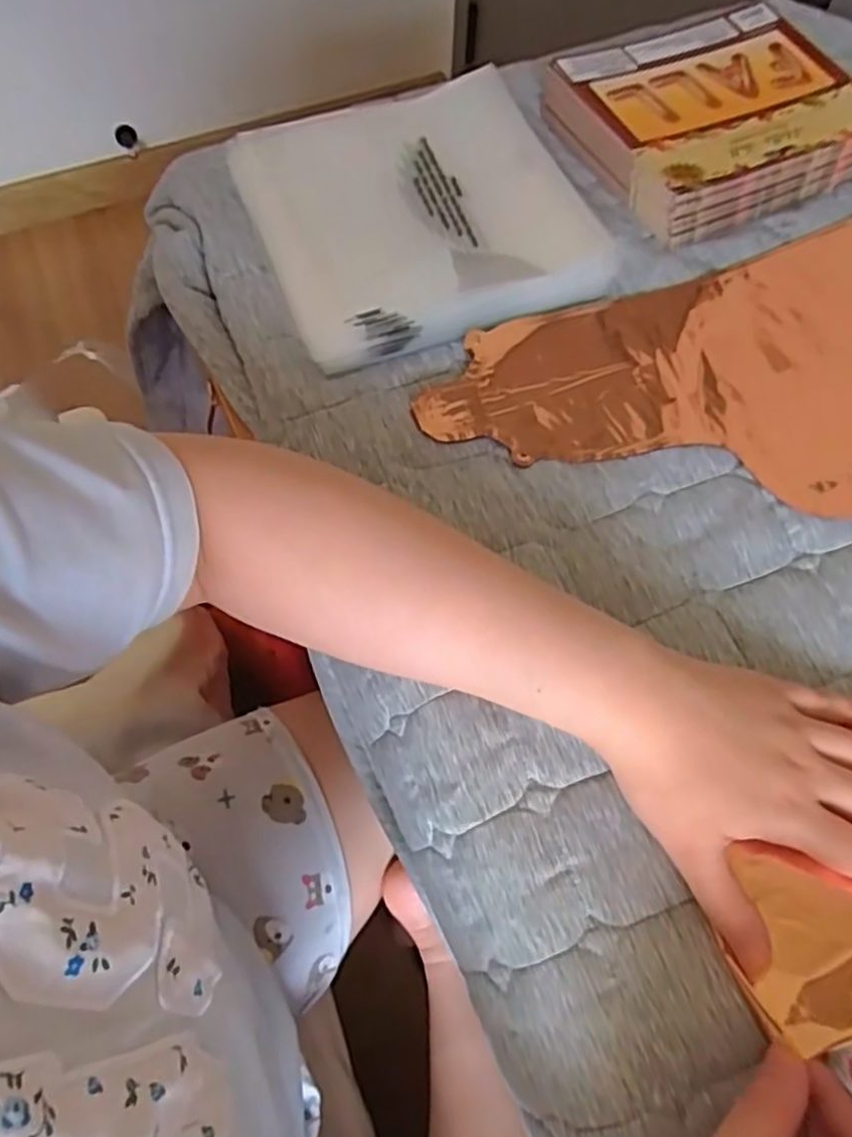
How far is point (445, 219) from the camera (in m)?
0.49
